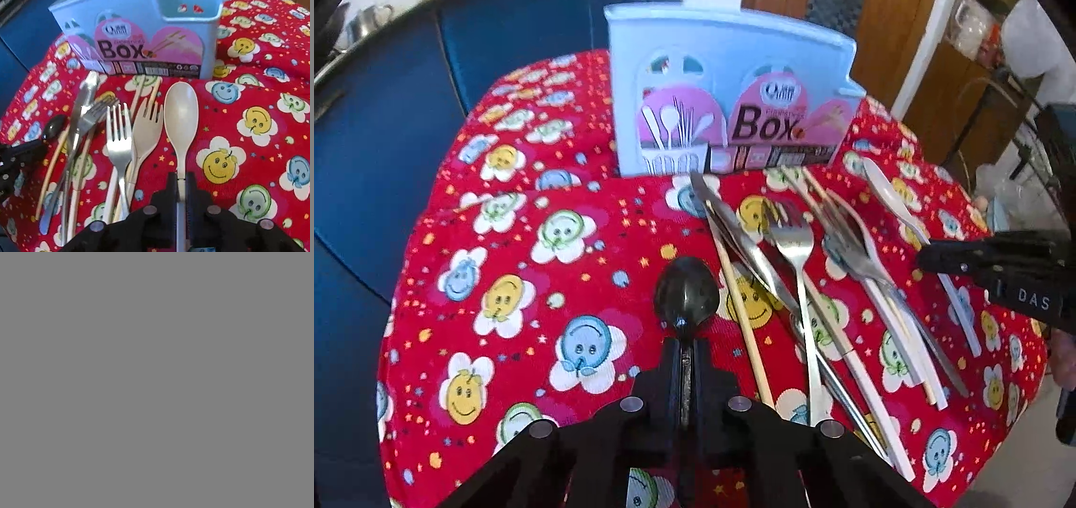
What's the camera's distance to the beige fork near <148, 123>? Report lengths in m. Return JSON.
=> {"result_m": 0.154}
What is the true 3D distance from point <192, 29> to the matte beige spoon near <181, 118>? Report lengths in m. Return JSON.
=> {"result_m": 0.079}
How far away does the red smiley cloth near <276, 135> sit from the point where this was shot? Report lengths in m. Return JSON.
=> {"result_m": 0.124}
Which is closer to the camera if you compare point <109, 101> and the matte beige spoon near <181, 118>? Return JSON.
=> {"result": "matte beige spoon near <181, 118>"}
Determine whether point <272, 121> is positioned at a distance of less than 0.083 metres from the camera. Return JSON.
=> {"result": false}
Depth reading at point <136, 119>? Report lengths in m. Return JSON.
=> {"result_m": 0.154}
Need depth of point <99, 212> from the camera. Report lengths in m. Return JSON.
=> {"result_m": 0.135}
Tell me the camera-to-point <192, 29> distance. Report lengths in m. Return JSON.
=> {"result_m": 0.127}
